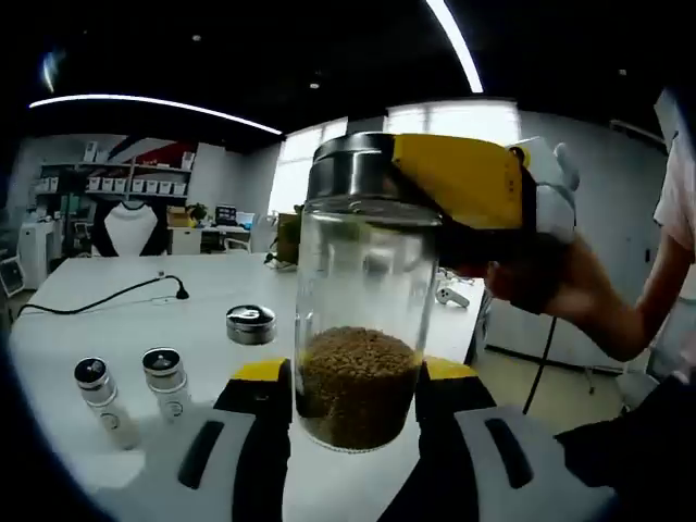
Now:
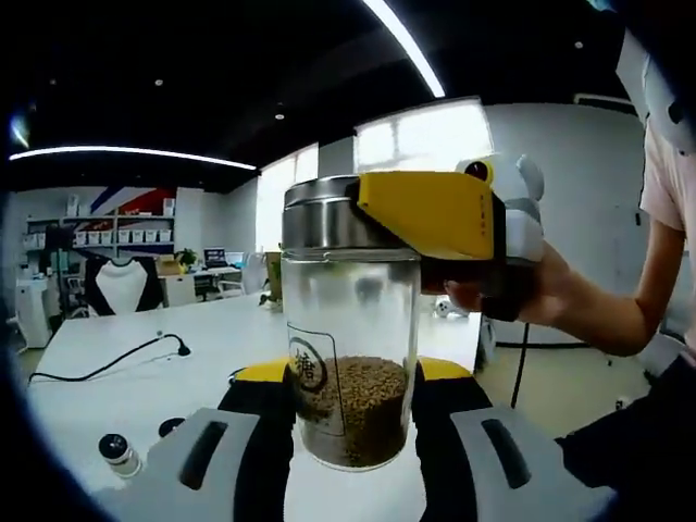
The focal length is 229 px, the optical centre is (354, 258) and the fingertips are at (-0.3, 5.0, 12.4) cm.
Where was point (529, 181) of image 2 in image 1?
[565, 169]
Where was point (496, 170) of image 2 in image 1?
[533, 155]
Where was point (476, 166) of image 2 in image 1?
[515, 151]
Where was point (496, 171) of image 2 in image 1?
[533, 156]
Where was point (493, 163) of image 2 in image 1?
[530, 149]
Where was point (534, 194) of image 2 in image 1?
[569, 182]
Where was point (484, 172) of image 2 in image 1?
[521, 156]
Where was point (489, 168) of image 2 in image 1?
[527, 153]
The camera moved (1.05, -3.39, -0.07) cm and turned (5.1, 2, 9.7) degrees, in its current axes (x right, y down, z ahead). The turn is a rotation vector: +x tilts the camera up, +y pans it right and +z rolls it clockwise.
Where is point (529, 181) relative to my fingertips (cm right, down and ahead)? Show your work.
Match in image 1: (565, 169)
Lens distortion: too large to triangulate
Depth by eye ≈ 13.0 cm
Right of the camera ≈ 13.4 cm
Down from the camera ≈ -6.0 cm
Offset = (right, down, depth) − fingertips = (13.4, -6.0, 13.0) − (-0.3, 5.0, 12.4) = (13.7, -11.0, 0.6) cm
If I closed now, would that point be between the fingertips? no
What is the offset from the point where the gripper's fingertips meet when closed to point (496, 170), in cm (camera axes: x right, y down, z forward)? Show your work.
Match in image 1: (533, 155)
Lens distortion: too large to triangulate
Depth by eye ≈ 13.4 cm
Right of the camera ≈ 10.3 cm
Down from the camera ≈ -6.4 cm
Offset = (right, down, depth) − fingertips = (10.3, -6.4, 13.4) − (-0.3, 5.0, 12.4) = (10.6, -11.4, 1.0) cm
If I closed now, would that point be between the fingertips? no
